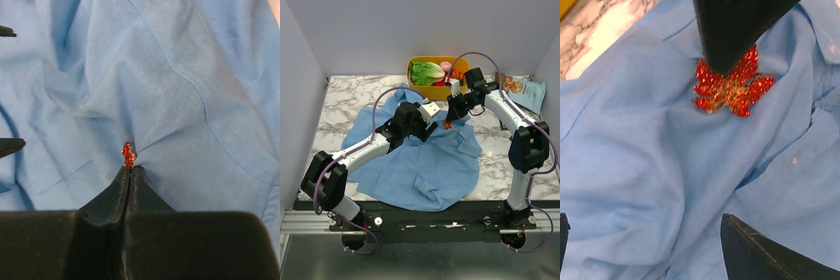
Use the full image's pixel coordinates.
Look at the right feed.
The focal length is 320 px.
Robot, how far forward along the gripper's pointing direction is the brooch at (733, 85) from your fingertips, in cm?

Looks like 8.0 cm.

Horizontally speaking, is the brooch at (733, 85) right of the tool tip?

Yes

